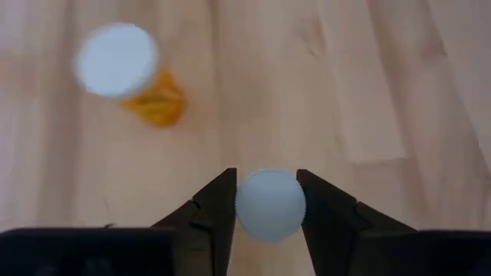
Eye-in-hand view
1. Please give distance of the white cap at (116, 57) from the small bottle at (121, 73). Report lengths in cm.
1.0 cm
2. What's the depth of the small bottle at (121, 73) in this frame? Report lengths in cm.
13.2 cm
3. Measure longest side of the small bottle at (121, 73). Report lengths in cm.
7.1 cm
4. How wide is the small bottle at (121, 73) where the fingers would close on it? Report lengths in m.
0.038 m
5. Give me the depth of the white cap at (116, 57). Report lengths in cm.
13.5 cm
